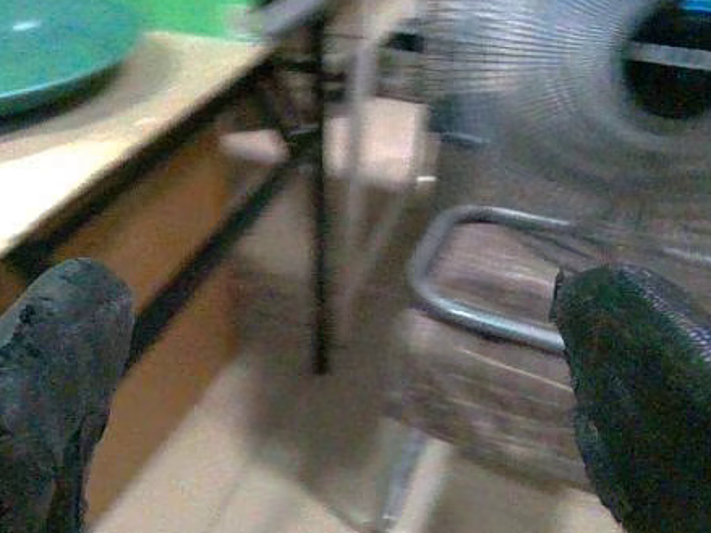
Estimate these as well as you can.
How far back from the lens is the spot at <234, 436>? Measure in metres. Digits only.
1.007

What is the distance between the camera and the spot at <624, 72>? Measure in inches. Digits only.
20.9

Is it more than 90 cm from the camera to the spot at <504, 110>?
No

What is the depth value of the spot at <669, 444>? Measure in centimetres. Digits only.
7.5

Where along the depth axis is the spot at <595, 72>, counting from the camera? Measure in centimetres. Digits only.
54.3

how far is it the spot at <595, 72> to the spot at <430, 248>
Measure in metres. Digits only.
0.279

